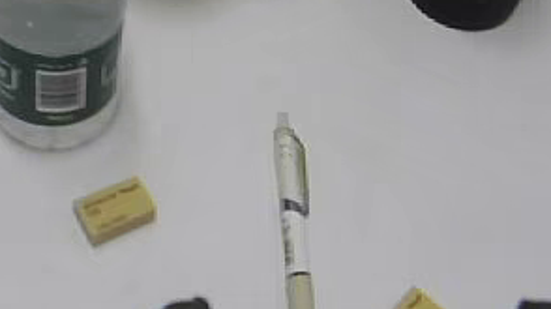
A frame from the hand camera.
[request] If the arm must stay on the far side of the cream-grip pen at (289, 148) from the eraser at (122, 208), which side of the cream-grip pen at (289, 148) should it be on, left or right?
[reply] right
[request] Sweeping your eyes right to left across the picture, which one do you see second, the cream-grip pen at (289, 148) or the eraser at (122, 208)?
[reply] the eraser
